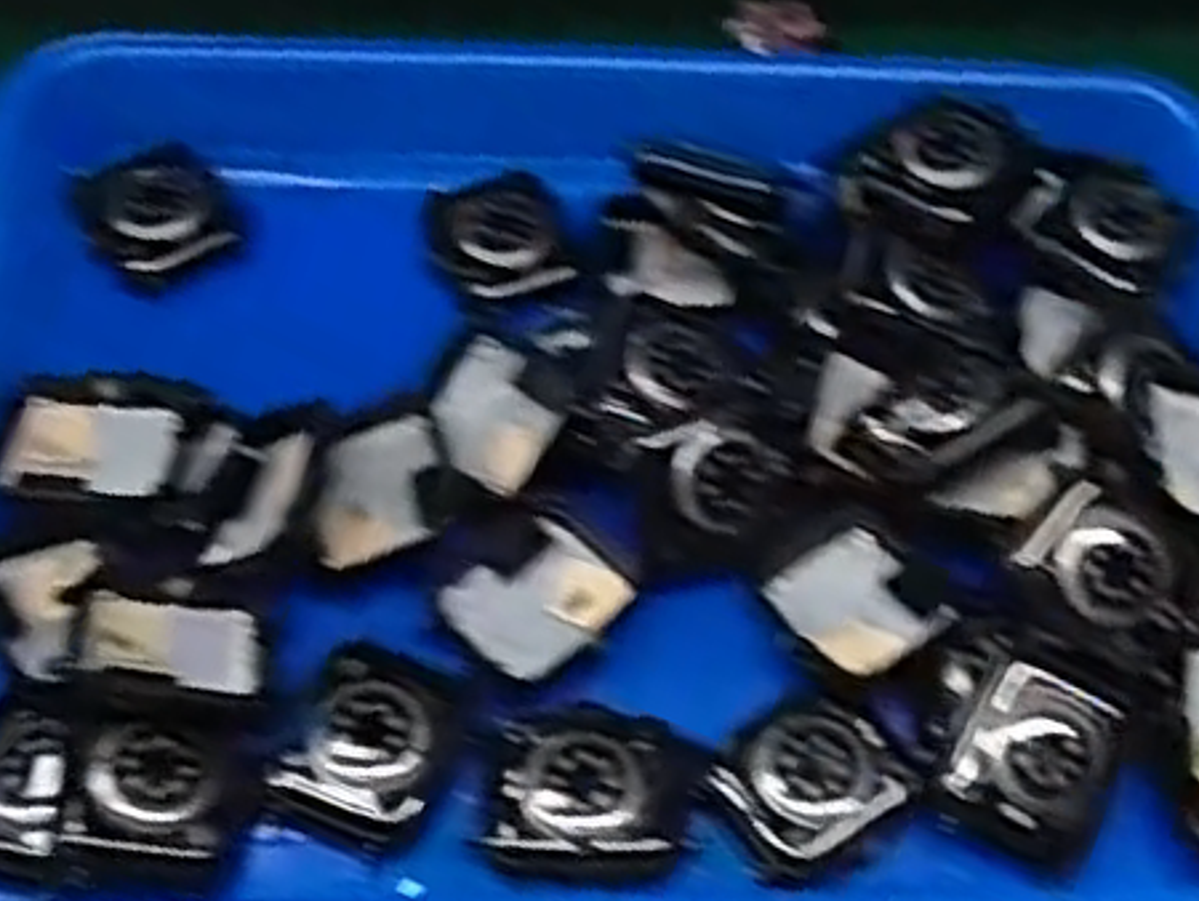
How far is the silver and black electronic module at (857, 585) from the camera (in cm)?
34.6
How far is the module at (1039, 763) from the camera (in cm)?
32.6
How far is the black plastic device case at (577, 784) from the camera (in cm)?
32.3
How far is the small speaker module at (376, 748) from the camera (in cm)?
32.7
